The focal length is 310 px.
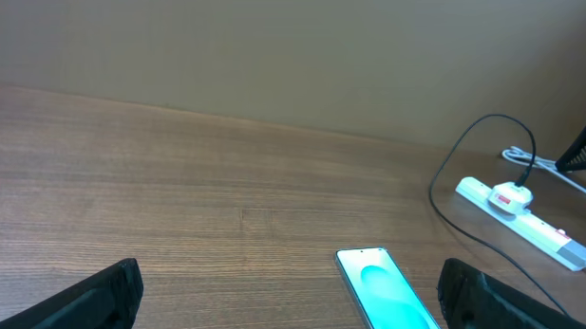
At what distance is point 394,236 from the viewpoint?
1.345ft

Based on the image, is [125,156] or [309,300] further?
[125,156]

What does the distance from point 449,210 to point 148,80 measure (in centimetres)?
56.6

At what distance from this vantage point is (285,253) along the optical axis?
1.103 feet

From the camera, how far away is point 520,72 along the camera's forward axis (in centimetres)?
69.2

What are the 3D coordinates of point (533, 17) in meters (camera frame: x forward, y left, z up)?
(0.625, -0.494, 0.303)

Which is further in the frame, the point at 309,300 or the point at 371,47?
the point at 371,47

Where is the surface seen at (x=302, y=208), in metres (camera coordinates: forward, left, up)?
(0.415, -0.013, -0.059)

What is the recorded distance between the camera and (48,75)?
510mm

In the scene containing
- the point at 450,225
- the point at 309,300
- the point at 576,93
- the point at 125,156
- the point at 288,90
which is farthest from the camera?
the point at 576,93

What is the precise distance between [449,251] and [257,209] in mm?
263

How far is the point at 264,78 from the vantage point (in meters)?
0.586

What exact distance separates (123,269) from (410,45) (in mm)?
649

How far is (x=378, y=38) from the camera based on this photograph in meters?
0.586

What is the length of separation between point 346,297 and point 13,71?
24.14 inches

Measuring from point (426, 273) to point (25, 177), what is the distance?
1.546 feet

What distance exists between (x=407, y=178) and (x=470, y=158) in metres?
0.286

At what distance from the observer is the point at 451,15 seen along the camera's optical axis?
58.9cm

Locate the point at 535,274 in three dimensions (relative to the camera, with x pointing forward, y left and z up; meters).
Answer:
(0.413, -0.330, -0.150)

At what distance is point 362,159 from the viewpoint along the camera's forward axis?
1.942 ft

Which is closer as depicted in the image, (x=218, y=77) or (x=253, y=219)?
(x=253, y=219)

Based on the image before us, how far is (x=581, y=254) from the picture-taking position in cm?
44.1

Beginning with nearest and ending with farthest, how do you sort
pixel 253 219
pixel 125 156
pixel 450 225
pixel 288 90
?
pixel 253 219, pixel 125 156, pixel 450 225, pixel 288 90
